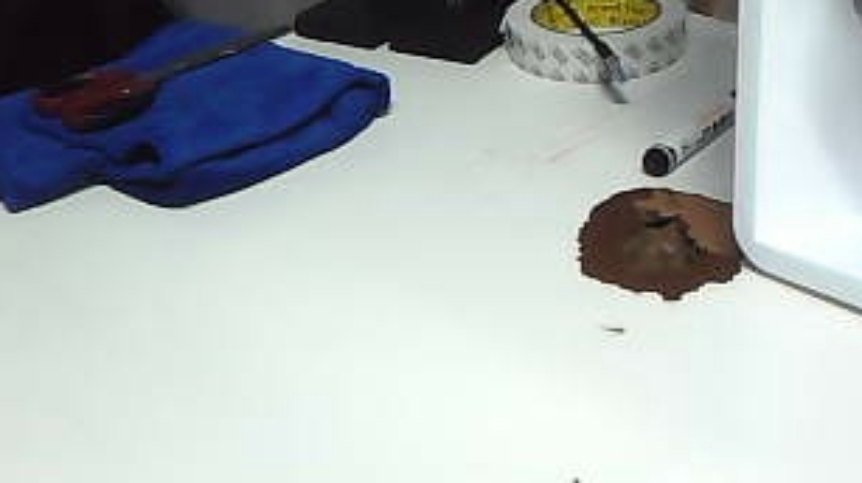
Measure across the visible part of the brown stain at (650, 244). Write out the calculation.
Actual span ≈ 7.3 cm
Edge pixels: (579, 244), (734, 244)
Apparent span = 734 − 579 = 155 px
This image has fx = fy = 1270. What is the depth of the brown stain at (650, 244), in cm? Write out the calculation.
Distance from the camera = focal length × actual span / apparent span = 1270 × 7.3 / 155 = 59.8 cm
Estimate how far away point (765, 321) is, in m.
0.54
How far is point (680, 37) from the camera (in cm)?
80.9
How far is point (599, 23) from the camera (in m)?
0.81
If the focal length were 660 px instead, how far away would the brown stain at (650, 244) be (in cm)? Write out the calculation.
Distance from the camera = focal length × actual span / apparent span = 660 × 7.3 / 155 = 31.1 cm
